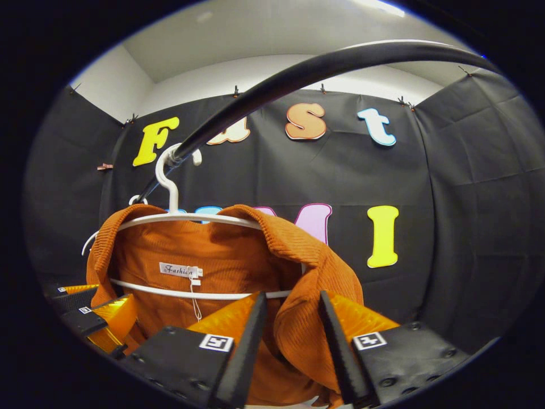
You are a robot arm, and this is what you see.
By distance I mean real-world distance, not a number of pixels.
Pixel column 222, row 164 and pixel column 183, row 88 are 1.20 meters apart.
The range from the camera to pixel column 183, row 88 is 1.16 meters.
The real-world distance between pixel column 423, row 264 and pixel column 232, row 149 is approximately 1.09 meters.
